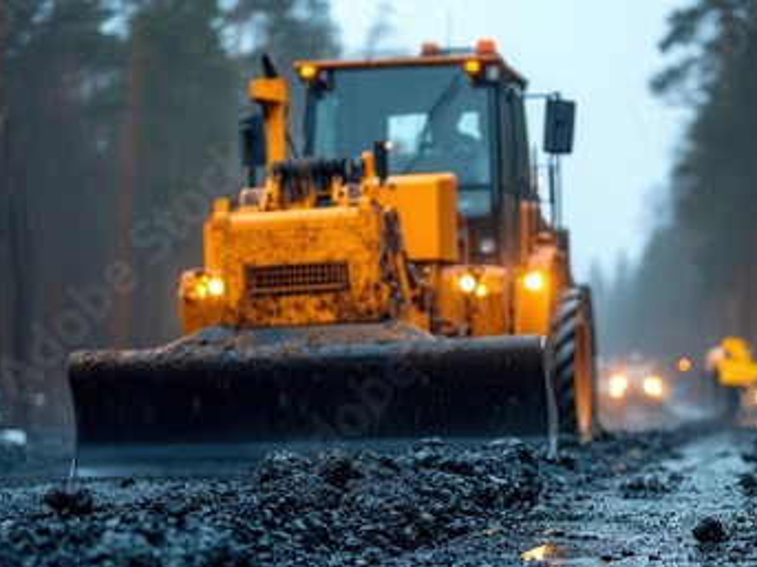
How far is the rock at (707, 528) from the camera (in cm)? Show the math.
Edges: (691, 531), (725, 531)
Physical size: about 14.6 cm
Size in the image = 725 - 691 = 34 px
Focal length: about 1330 px
Distance = focal length * physical size / size in the image = 1330 * 14.6 / 34 = 571.1 cm
